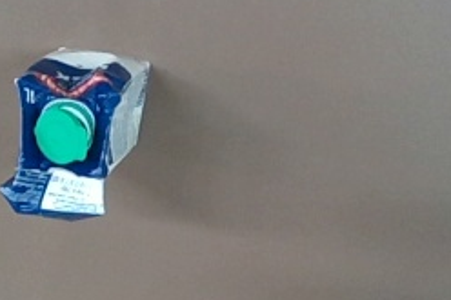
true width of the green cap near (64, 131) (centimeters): 3.3
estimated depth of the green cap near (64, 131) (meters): 0.381
